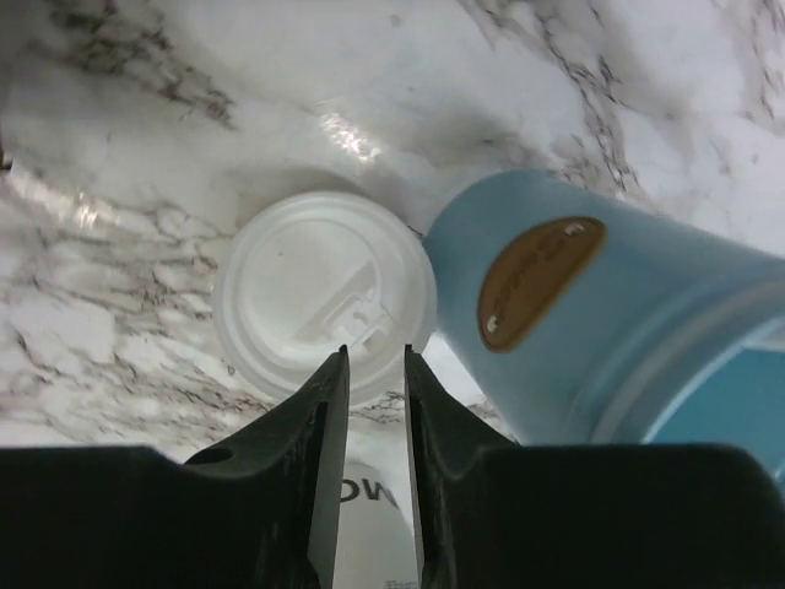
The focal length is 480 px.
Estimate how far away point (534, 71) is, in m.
0.226
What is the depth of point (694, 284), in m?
0.128
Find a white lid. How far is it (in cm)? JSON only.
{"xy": [325, 273], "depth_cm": 21.3}
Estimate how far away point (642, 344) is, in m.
0.129
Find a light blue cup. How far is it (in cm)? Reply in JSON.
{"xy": [655, 349], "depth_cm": 12.6}
